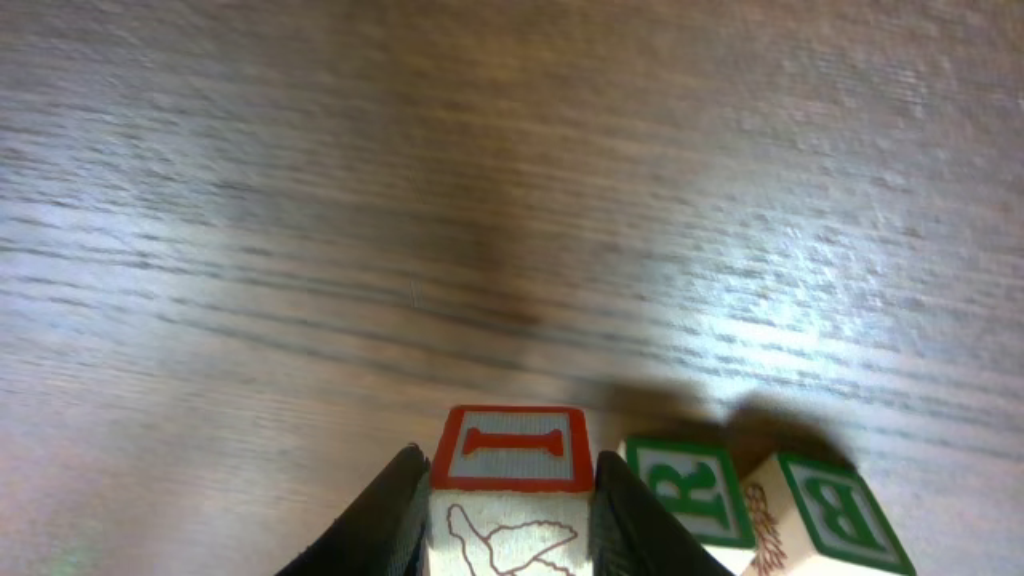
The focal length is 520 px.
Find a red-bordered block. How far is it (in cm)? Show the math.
Position in the image: (514, 448)
Edge pixels: (439, 449), (588, 449)
Apparent span = 588 - 439 = 149 px
Real span ≈ 2.7 cm
Distance = focal length · real span / apparent span = 520 · 2.7 / 149 = 9.4 cm
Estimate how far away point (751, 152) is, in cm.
9.4
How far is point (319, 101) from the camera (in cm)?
9.3
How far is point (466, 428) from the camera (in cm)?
9.9
